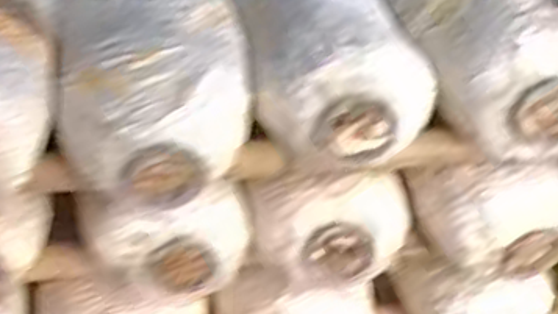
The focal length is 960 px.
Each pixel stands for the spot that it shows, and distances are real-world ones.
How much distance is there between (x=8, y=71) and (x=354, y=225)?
34.3 centimetres

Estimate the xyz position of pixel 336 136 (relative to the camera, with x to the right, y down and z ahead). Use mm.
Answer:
(47, -17, 799)

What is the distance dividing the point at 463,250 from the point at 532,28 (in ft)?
0.730

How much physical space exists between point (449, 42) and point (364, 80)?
0.126m

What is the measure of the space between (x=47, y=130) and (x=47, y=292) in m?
0.245

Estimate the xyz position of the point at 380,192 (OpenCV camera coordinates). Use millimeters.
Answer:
(91, 32, 894)

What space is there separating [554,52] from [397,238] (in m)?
0.226

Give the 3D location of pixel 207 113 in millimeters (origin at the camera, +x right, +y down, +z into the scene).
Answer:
(-57, -35, 767)

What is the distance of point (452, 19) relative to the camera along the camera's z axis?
0.881 meters

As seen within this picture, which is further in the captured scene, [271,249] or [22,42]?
[271,249]

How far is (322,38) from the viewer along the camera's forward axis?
0.802 meters

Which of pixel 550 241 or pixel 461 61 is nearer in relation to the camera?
pixel 461 61

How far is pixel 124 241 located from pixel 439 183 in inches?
11.83

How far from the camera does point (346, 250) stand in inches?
35.35

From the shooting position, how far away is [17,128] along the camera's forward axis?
28.51 inches

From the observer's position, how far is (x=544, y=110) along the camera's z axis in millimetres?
828

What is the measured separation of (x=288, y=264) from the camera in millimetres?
909

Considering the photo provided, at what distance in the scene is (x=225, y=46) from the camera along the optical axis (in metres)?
0.813

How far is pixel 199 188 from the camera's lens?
78.4cm

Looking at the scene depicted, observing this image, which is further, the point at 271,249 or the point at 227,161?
the point at 271,249

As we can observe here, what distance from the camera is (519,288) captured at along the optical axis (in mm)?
981
